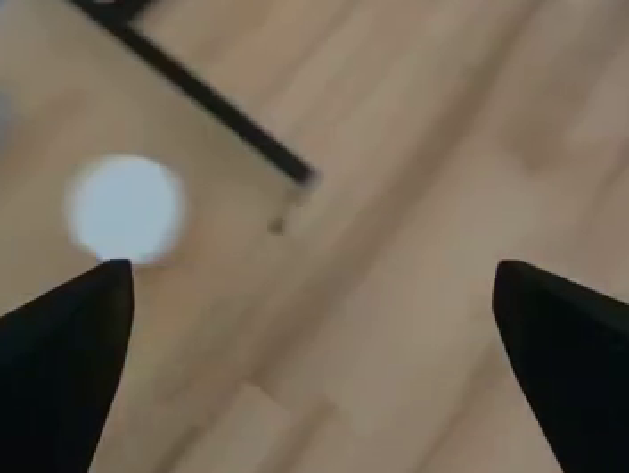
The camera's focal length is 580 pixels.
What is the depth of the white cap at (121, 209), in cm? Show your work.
True span: about 4.7 cm
Endpoints: (66, 209), (184, 209)
Span in the image = 184 - 66 = 118 px
Distance from the camera = focal length * true span / span in the image = 580 * 4.7 / 118 = 23.1 cm
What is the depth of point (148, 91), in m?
0.311
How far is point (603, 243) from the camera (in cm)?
46.4
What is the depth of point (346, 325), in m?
0.438
